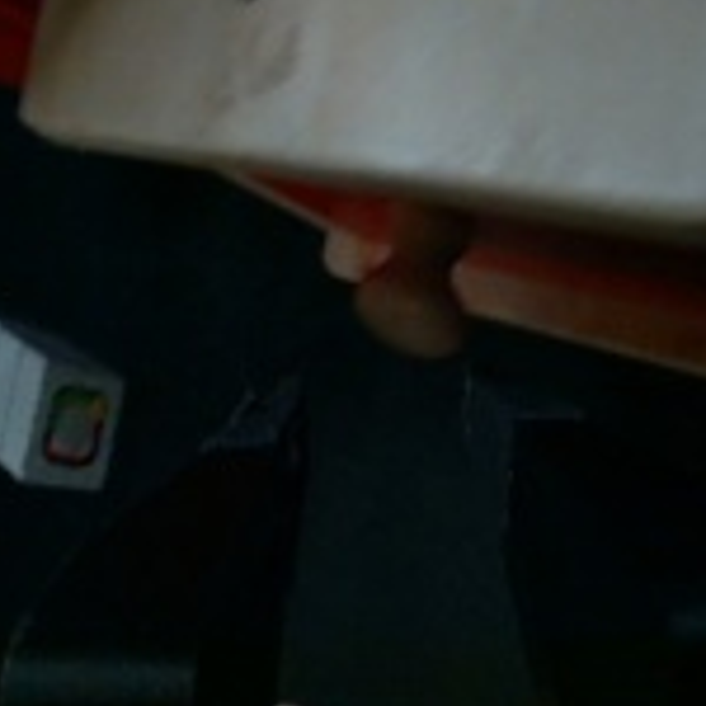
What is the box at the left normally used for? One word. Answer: Storage
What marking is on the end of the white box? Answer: It has a rounded rectangular outline in dark, red, green and yellow colours around a greyish centre.
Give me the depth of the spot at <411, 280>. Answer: It's roughly 14.7 centimeters from the lens.
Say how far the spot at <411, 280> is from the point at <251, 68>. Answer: Around 4.9 centimeters.
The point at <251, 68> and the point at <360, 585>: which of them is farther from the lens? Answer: The point at <360, 585>, I'd say.
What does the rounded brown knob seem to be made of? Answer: Possibly wood; it's too blurry to be sure
